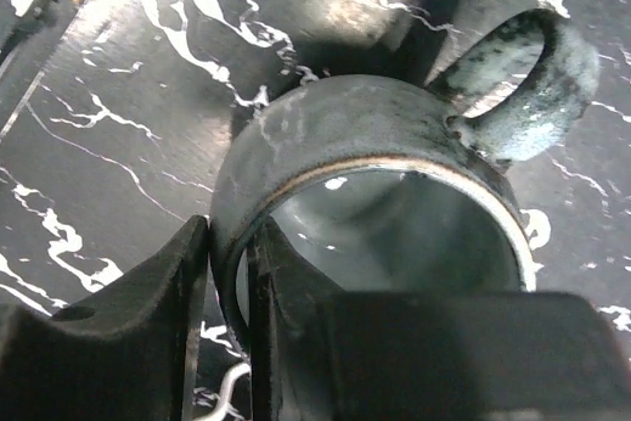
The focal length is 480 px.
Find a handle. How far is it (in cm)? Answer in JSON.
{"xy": [534, 118], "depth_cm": 11.3}
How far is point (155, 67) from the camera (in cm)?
18.8
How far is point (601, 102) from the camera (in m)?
0.19
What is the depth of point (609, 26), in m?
0.17
